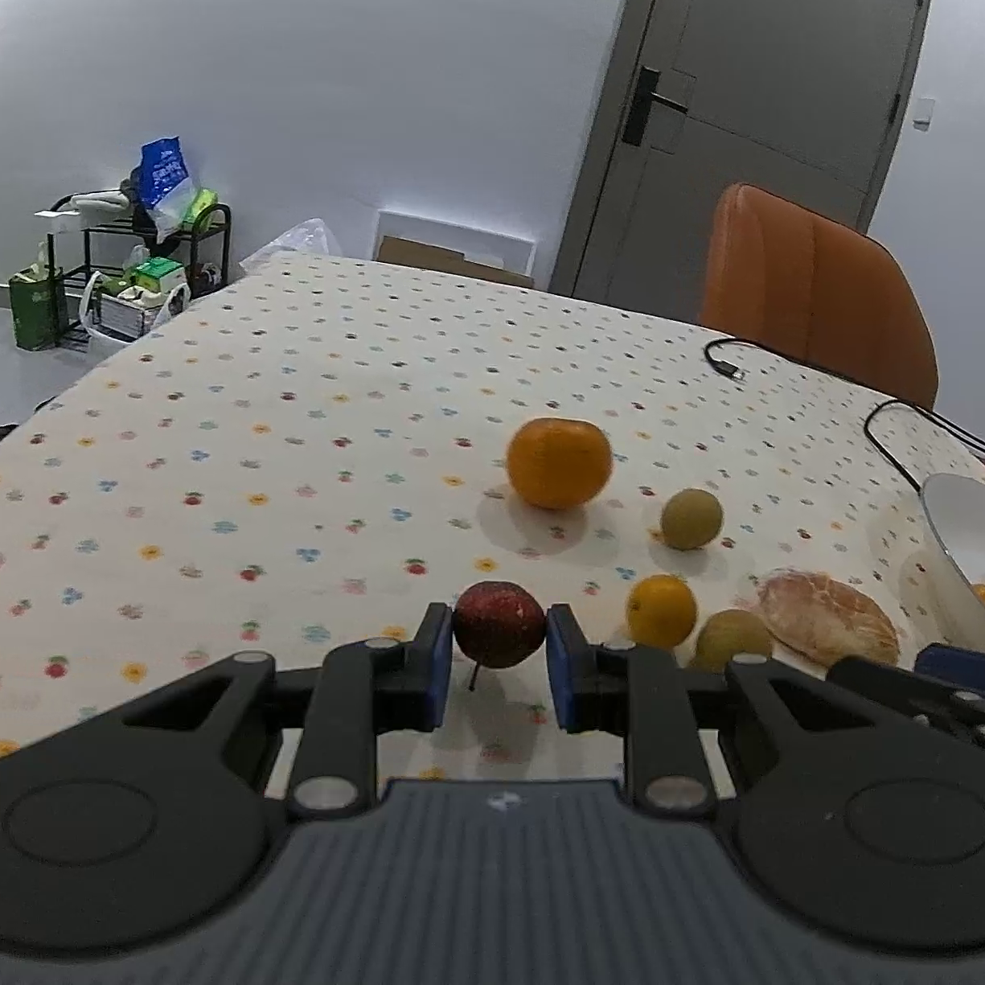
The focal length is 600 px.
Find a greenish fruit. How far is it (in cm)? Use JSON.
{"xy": [694, 515], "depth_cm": 24.0}
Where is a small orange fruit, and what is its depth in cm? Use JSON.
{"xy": [556, 460], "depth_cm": 23.3}
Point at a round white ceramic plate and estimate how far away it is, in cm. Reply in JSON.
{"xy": [980, 533], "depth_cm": 29.7}
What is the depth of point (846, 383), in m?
0.53
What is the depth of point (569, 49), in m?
1.31
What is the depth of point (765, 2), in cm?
115.2
